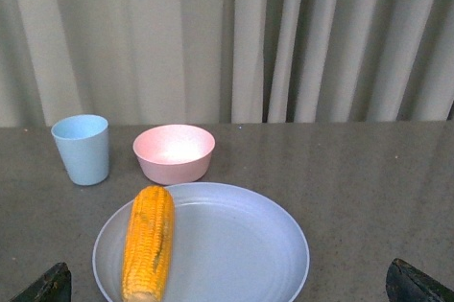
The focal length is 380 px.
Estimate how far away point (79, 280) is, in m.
0.399
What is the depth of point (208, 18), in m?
0.624
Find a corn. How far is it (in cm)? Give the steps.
Location: (149, 247)
Endpoints: (125, 246), (171, 251)
Size in pixels = sqrt((171 - 125)^2 + (251 - 246)^2) = 46 px
True size ≈ 4.6 cm
Depth = focal length * true size / size in pixels = 380 * 4.6 / 46 = 38.0 cm
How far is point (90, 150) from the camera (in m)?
0.509
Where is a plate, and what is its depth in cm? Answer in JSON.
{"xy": [245, 257], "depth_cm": 41.7}
